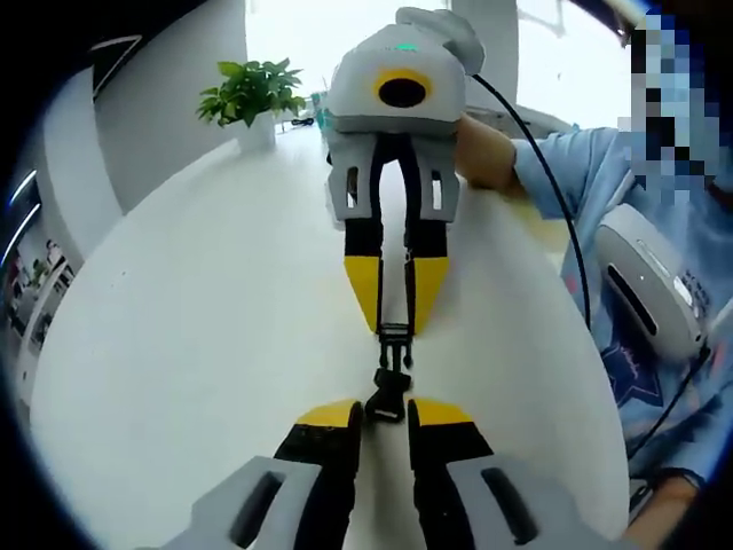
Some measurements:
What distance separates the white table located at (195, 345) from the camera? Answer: approx. 155 millimeters
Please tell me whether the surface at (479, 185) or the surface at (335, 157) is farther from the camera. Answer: the surface at (479, 185)
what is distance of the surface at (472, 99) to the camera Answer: approx. 1146 millimeters
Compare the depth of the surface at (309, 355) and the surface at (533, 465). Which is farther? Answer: the surface at (309, 355)
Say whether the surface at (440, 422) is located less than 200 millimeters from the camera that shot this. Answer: yep
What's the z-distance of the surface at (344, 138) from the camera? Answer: approx. 128 millimeters
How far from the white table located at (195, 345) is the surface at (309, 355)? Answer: approx. 106 millimeters
